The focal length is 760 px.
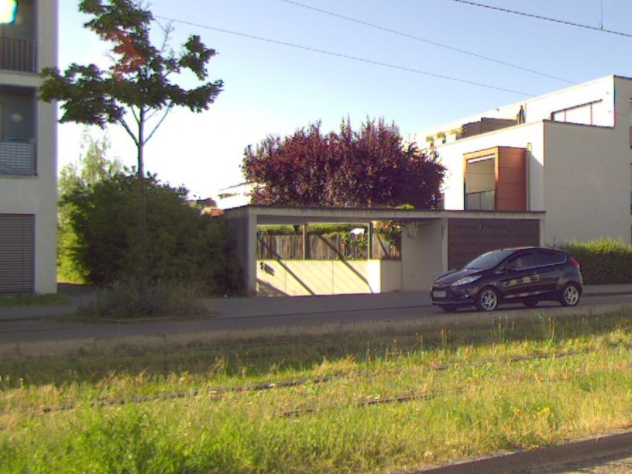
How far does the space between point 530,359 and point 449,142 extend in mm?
30711

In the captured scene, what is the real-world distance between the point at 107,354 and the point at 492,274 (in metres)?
9.35

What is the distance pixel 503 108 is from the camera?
135 feet

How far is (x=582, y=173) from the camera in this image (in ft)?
106

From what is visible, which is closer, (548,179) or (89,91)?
(89,91)

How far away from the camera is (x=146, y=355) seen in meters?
9.72

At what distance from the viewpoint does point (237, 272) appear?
23626 mm

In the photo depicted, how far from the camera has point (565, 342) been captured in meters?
10.3

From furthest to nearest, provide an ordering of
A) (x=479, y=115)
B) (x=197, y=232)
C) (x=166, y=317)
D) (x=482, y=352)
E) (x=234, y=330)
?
(x=479, y=115) > (x=197, y=232) > (x=166, y=317) > (x=234, y=330) > (x=482, y=352)

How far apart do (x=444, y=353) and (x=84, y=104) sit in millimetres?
11411

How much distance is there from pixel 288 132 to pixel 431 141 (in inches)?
297

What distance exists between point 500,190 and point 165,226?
15.3m

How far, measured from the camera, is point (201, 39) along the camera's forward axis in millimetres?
16865

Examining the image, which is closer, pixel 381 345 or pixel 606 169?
pixel 381 345

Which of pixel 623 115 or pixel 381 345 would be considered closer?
pixel 381 345

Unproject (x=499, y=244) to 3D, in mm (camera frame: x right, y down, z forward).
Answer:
(6418, 265, 26099)

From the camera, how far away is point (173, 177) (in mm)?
30013

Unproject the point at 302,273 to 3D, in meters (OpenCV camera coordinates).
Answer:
(-0.48, 1.50, 33.28)

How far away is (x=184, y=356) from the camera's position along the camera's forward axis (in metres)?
9.73

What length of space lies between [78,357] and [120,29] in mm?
8625

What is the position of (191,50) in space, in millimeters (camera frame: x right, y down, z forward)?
(-2587, -3837, 17010)

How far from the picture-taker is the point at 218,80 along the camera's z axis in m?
18.0

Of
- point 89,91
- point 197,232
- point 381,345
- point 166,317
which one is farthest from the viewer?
point 197,232
